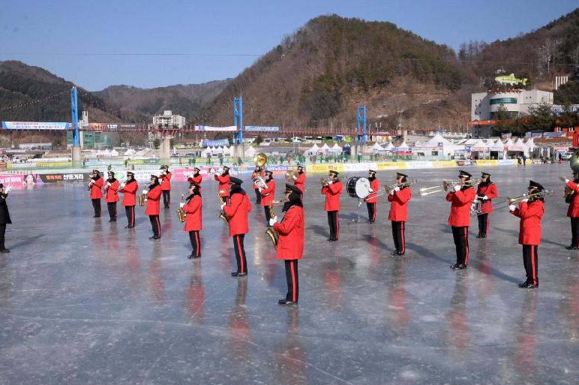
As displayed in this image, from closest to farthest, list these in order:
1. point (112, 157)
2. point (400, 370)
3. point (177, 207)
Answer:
point (400, 370), point (177, 207), point (112, 157)

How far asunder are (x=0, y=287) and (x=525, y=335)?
7911mm

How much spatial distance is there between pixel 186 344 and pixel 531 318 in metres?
4.40

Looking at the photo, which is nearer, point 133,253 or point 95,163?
point 133,253

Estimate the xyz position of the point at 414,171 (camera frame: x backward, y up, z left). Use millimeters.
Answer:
(-45643, 1807, -10750)

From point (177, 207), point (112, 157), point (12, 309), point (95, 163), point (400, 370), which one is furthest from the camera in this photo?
point (112, 157)

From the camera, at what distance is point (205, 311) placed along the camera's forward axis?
7.31 m

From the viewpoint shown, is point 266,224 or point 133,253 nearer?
point 133,253

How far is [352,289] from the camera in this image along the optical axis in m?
8.43

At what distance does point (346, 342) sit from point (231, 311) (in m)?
1.91

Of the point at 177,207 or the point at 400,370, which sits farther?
the point at 177,207

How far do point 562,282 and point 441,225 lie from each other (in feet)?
20.7

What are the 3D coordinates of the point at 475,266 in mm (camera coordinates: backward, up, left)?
(-9926, -1388, -3484)

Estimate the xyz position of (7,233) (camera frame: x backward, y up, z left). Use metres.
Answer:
(-14.13, -1.10, 7.52)

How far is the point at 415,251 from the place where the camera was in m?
11.5

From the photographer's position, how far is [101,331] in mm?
6566

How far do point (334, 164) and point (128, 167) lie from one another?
58.3 ft

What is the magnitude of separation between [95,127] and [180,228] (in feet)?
200

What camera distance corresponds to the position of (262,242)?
12573 millimetres

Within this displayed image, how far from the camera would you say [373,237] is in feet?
43.3

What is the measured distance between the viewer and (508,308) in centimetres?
734

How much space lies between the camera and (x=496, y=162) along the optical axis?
54.4m

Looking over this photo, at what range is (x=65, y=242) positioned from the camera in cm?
1277
